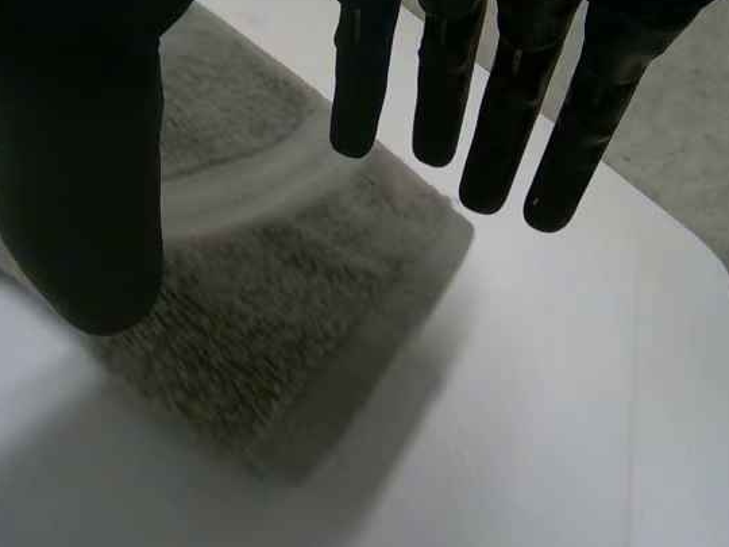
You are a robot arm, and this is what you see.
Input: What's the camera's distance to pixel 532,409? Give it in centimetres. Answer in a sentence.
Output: Pixel 532,409 lies at roughly 26.9 centimeters from the camera.
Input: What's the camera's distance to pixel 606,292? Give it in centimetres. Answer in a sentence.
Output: Pixel 606,292 lies at roughly 38.8 centimeters from the camera.
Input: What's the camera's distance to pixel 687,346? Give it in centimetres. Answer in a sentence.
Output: Pixel 687,346 lies at roughly 39.6 centimeters from the camera.
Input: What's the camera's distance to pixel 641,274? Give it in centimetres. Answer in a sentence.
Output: Pixel 641,274 lies at roughly 44.3 centimeters from the camera.
